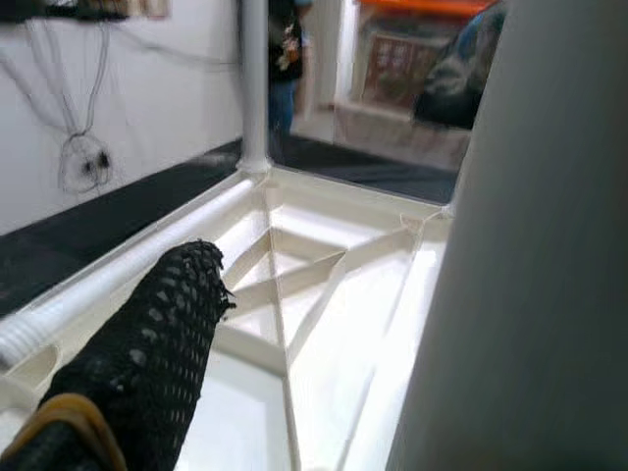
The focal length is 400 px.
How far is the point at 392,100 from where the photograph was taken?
1.126 meters

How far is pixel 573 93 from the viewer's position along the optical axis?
8.5 centimetres

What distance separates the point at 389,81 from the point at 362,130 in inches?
5.87

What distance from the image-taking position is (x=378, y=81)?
3.706ft

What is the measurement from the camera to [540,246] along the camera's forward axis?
0.088 m

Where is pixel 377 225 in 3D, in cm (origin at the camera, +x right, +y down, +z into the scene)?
(8.0, -0.8, 53.3)

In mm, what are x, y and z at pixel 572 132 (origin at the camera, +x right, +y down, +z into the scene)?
(55, -21, 85)

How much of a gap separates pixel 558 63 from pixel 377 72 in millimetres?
1116

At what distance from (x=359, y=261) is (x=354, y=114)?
80.0cm

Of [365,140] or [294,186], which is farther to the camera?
[365,140]

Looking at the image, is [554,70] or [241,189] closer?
[554,70]

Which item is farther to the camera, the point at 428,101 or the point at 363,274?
the point at 428,101

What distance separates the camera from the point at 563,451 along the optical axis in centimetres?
6.1

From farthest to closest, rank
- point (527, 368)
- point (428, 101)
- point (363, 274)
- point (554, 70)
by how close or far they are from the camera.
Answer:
point (428, 101)
point (363, 274)
point (554, 70)
point (527, 368)

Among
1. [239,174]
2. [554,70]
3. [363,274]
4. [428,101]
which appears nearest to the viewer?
[554,70]

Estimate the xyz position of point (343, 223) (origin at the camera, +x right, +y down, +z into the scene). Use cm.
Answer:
(3.6, -1.1, 54.7)

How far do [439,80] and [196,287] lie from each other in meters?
1.079

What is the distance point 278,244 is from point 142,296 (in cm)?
39.6

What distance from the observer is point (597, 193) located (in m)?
0.081

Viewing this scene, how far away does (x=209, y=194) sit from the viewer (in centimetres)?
55.0

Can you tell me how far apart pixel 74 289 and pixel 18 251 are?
0.160m

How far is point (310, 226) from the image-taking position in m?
0.536

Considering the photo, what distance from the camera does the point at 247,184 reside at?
594 mm
